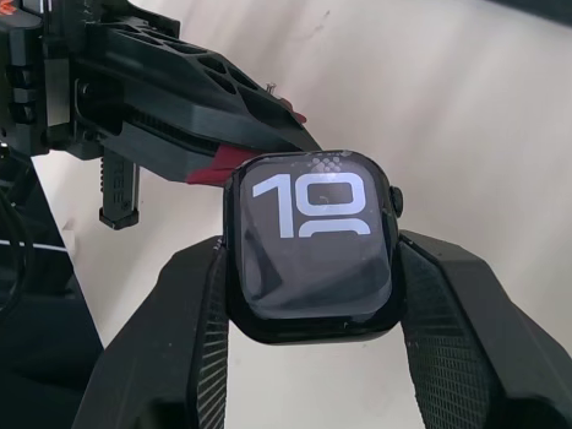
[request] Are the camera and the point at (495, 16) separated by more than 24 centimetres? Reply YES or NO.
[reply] NO.
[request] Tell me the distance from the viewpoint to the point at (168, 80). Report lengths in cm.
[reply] 11.1 centimetres.
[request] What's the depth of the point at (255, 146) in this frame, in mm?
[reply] 110 millimetres.
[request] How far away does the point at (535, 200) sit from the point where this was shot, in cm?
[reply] 13.6 centimetres.
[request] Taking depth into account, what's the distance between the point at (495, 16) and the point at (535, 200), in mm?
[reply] 60 millimetres.
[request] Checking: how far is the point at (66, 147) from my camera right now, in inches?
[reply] 5.4 inches.
